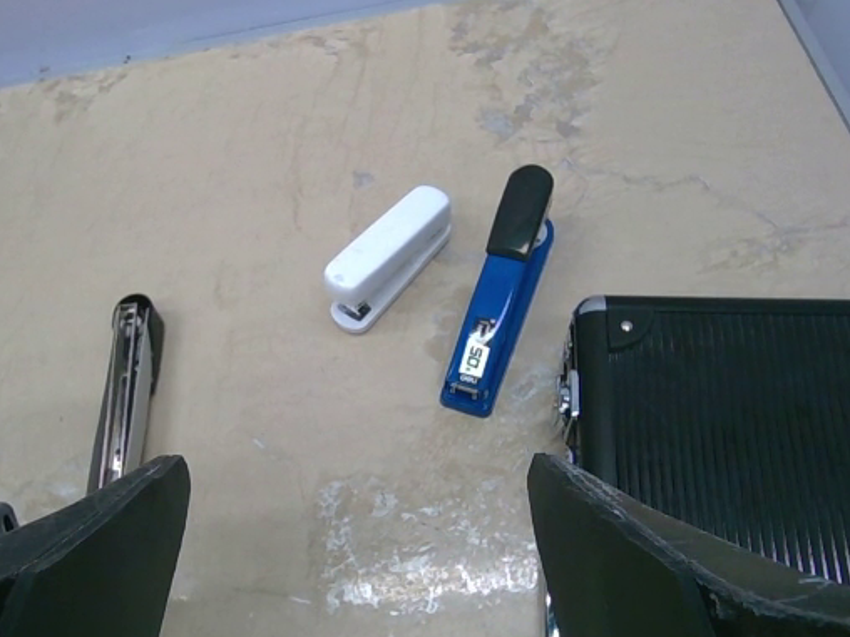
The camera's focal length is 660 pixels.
Query: Tell me whether the jaws would still fall short of the white stapler at pixel (372, 271) once pushed 30 cm along their axis. (yes/no)
Result: no
Query: Is the white stapler at pixel (372, 271) left or right of the gripper, and by how much? Reply in plain English.
Result: The side offset from the fingertips to the white stapler at pixel (372, 271) works out to 0.8 cm right.
